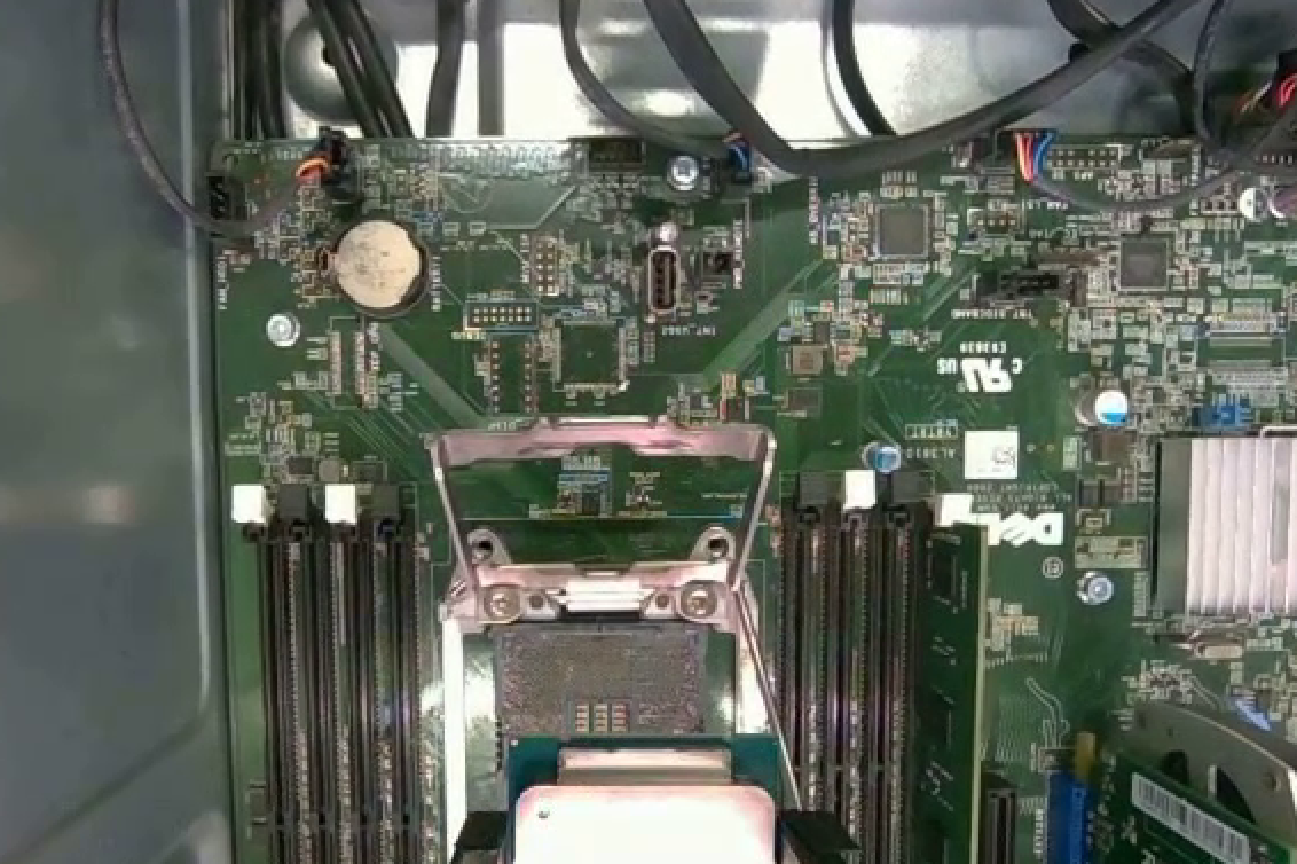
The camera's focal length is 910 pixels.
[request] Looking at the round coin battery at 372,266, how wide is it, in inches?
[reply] 0.9 inches.
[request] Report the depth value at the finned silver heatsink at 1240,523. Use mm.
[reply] 212 millimeters.
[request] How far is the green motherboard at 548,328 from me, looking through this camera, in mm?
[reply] 218 millimeters.
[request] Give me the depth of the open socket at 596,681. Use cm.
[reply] 21.8 centimeters.
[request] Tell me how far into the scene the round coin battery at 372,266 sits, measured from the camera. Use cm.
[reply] 21.1 centimeters.
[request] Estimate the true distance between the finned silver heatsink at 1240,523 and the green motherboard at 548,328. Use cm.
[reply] 17.0 centimeters.
